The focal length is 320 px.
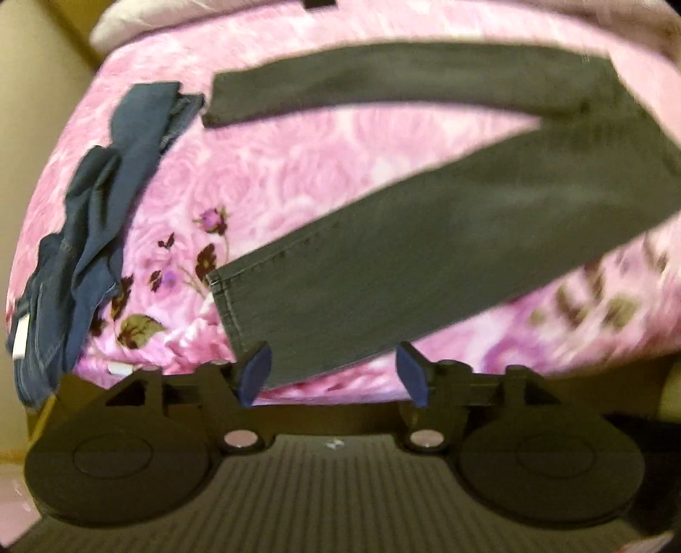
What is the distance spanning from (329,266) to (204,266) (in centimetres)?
15.5

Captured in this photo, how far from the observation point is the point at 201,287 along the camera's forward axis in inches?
14.48

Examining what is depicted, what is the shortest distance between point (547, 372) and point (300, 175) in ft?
1.26

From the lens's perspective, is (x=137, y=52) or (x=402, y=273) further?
(x=137, y=52)

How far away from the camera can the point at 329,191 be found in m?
0.39

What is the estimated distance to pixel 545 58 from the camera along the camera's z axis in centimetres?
41.5

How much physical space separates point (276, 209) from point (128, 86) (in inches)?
21.12

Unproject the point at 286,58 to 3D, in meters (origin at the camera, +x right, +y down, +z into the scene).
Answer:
(-0.094, -0.400, 0.487)

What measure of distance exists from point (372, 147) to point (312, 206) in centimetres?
11.6

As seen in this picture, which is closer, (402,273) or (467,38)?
(402,273)

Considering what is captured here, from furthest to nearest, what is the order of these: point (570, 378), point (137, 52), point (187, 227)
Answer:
1. point (137, 52)
2. point (187, 227)
3. point (570, 378)

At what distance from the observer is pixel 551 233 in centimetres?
33.0

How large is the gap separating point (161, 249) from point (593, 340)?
0.57m

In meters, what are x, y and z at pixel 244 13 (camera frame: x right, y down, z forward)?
(-0.236, -0.666, 0.586)

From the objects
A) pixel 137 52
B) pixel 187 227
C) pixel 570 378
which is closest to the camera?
pixel 570 378

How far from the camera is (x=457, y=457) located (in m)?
0.06

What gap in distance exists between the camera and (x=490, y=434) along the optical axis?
0.197 ft

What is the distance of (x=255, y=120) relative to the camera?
44.9 centimetres

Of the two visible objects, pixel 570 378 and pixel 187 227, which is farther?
pixel 187 227

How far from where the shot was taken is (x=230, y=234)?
387 millimetres

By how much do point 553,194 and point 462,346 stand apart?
0.726 ft

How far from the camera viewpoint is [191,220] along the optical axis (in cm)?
39.9

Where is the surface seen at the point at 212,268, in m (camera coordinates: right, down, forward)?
(-0.152, -0.014, 0.374)
